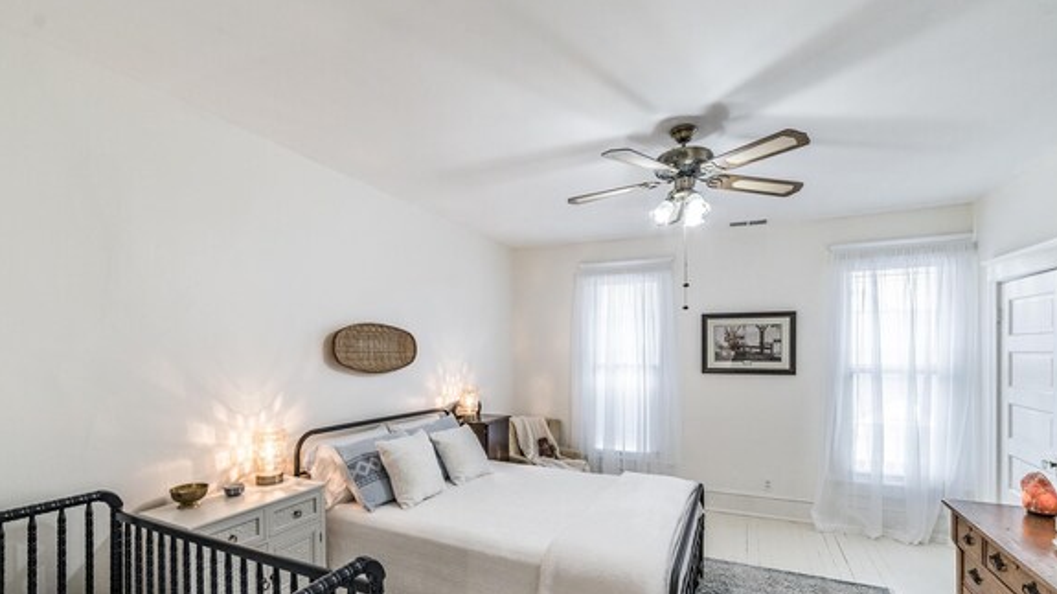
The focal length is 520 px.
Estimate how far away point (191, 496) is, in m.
2.35
